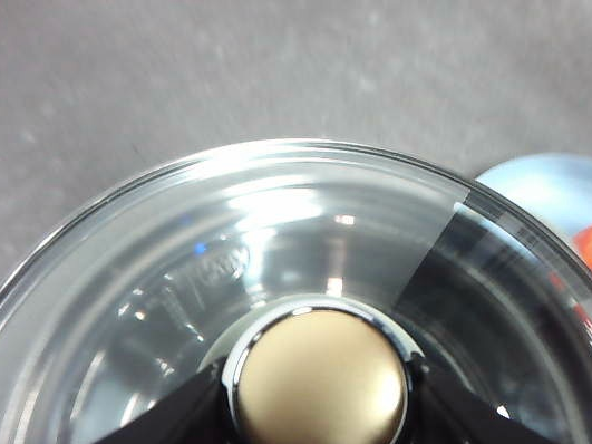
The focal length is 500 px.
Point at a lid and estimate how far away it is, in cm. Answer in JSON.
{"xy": [148, 289], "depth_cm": 17.6}
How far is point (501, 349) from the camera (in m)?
0.180
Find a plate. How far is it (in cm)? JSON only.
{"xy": [572, 192], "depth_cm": 40.7}
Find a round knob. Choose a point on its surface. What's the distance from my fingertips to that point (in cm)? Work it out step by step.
Where the fingertips would meet: at (319, 370), depth ~ 13.3 cm
Round knob: at (322, 395), depth ~ 10.8 cm
Ahead = object depth - fingertip depth = 10.8 - 13.3 = -2.5 cm
Right of the fingertips ~ 0.1 cm
Down from the fingertips ~ 0.0 cm
Straight-line distance = sqrt(ahead**2 + right**2 + down**2) = sqrt((-2.5)**2 + 0.1**2 + 0.0**2) = 2.5 cm
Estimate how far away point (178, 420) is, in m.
0.096
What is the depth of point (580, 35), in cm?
50.1
